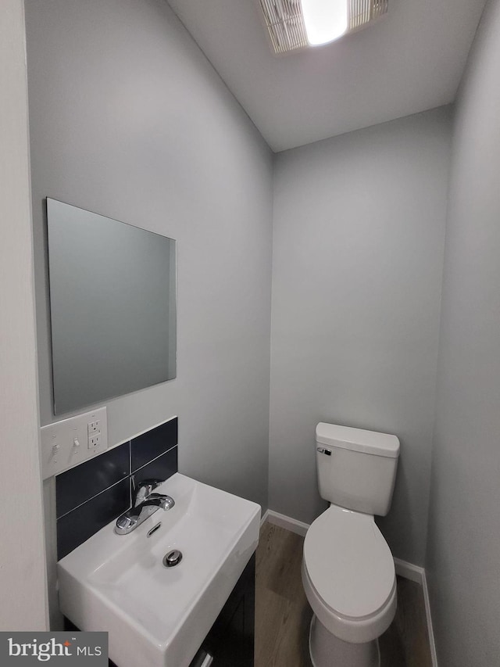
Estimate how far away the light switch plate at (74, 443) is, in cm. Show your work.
Edges: (105, 407), (43, 479)
Physical size: about 27.7 cm
Apparent size = sqrt((105 - 43)^2 + (479 - 407)^2) = 95 px
Focal length: about 260 px
Depth = focal length * physical size / apparent size = 260 * 27.7 / 95 = 75.8 cm
